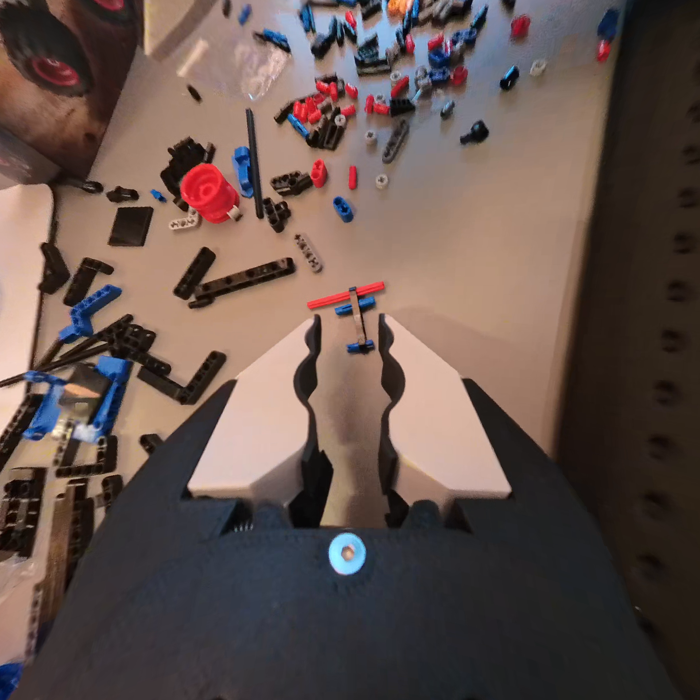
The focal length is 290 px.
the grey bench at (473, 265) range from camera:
16.4 cm
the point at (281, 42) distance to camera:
22.4 cm
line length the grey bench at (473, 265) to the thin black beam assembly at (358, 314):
7.0 cm
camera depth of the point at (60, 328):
22.4 cm
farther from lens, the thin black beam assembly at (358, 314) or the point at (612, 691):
The thin black beam assembly at (358, 314)
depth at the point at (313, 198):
19.7 cm
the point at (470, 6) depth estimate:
19.8 cm
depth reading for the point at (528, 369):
14.8 cm
